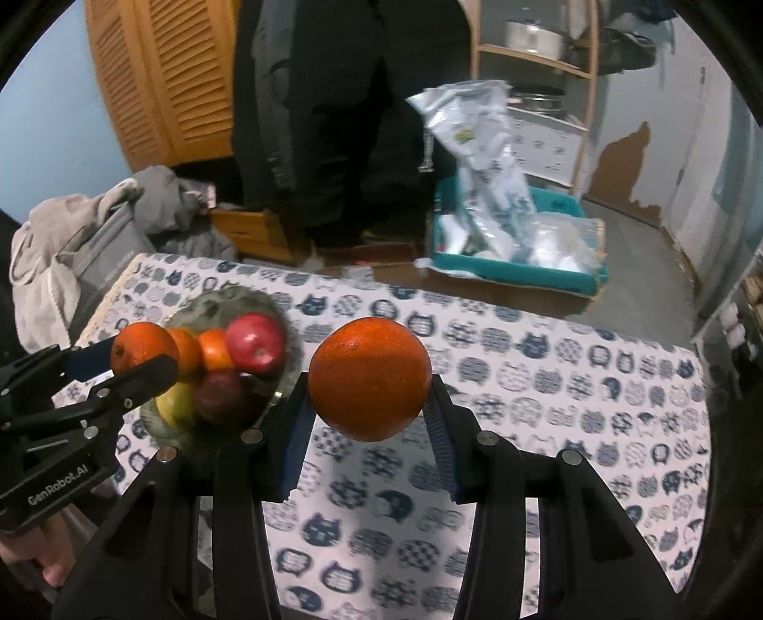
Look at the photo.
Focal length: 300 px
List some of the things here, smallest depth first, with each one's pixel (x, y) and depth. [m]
1. yellow fruit: [175, 406]; 0.273 m
2. red apple: [255, 343]; 0.297 m
3. glass fruit bowl: [215, 309]; 0.422 m
4. clear plastic bag: [565, 242]; 0.450 m
5. metal cooking pot: [541, 99]; 0.516 m
6. teal plastic bin: [446, 195]; 0.593 m

